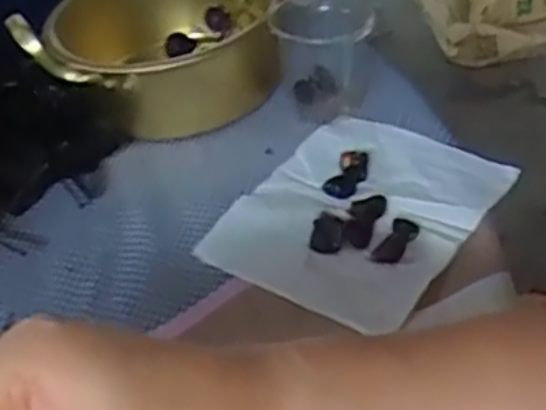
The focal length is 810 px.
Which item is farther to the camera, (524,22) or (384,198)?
(524,22)

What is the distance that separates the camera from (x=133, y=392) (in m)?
0.223

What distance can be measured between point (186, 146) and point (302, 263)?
0.156 metres

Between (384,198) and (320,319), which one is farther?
(384,198)

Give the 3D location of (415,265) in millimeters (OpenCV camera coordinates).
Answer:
(80, 34, 454)

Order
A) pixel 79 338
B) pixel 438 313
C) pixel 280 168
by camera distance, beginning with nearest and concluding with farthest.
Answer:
1. pixel 79 338
2. pixel 438 313
3. pixel 280 168

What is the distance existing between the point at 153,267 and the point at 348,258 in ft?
0.387

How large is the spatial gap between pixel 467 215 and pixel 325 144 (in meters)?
0.119

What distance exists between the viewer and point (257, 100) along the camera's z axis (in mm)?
587

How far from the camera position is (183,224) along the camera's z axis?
0.515 meters

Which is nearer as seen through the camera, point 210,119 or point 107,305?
point 107,305

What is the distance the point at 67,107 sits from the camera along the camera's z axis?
597 millimetres

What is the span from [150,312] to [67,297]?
55mm

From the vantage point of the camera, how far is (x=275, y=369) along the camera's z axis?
0.829 ft

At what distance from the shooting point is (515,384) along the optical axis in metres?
0.309

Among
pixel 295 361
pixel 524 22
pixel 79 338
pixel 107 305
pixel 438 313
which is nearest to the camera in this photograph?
pixel 79 338

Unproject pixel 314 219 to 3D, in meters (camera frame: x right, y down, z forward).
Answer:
(0.026, 0.009, 0.496)

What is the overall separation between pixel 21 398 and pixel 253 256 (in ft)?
0.847

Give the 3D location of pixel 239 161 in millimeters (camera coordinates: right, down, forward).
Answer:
(-23, -30, 562)

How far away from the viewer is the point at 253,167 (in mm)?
556

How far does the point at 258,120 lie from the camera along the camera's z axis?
59.0cm

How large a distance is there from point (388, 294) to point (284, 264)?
0.066 meters

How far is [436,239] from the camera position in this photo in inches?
18.53
